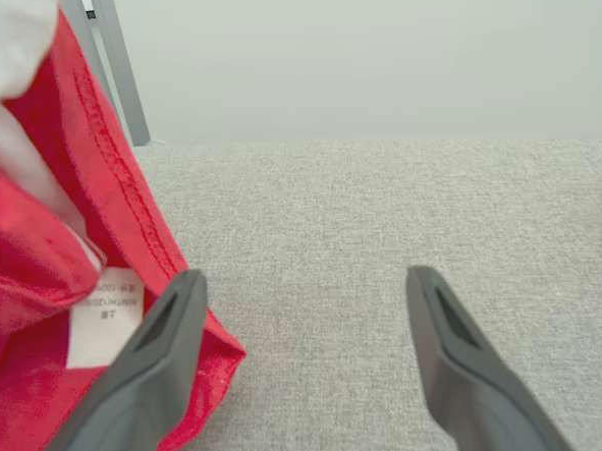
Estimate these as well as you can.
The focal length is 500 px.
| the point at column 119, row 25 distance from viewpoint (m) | 0.64 |
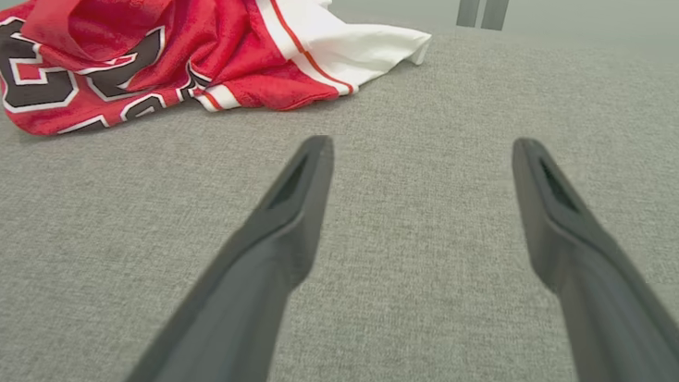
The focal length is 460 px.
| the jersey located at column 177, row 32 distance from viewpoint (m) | 0.30 |
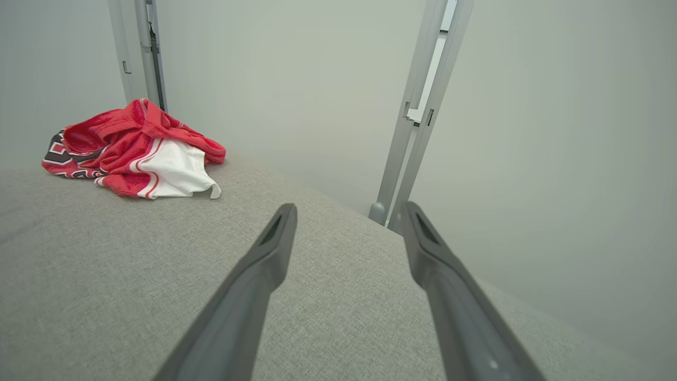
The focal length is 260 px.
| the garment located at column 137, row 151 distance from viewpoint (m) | 0.36 |
